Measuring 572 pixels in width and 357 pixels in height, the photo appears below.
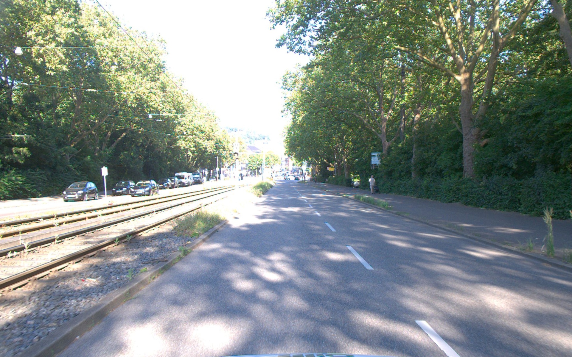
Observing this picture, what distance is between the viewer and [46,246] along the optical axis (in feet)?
34.8

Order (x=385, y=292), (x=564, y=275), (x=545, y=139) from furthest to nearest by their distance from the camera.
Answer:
1. (x=545, y=139)
2. (x=564, y=275)
3. (x=385, y=292)

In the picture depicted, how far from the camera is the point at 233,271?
8099 millimetres

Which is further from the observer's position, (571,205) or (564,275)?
(571,205)

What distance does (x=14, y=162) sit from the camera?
41573 millimetres

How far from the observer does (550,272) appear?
8.57 m

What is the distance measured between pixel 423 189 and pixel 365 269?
25963mm

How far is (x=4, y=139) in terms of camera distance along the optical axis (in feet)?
117

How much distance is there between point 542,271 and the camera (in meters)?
8.57

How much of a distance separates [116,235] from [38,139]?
33.5m

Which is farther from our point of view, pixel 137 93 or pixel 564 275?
pixel 137 93

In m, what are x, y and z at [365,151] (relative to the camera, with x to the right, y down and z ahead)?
(8.62, -2.62, 55.81)

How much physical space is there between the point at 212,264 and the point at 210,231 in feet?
15.6

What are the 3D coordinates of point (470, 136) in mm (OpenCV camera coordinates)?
(9588, -2012, 25674)

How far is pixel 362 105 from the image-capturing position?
2098 inches

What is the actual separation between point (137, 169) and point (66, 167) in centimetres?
1916

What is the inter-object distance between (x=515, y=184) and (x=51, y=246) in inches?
709

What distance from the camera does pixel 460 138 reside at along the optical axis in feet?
96.0

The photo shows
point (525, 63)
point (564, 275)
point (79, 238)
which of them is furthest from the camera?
point (525, 63)

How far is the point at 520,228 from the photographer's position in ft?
47.5

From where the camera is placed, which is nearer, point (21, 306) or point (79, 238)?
point (21, 306)

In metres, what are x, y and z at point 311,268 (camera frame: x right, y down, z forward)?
(0.37, 1.56, 8.46)

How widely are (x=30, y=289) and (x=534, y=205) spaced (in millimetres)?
17488
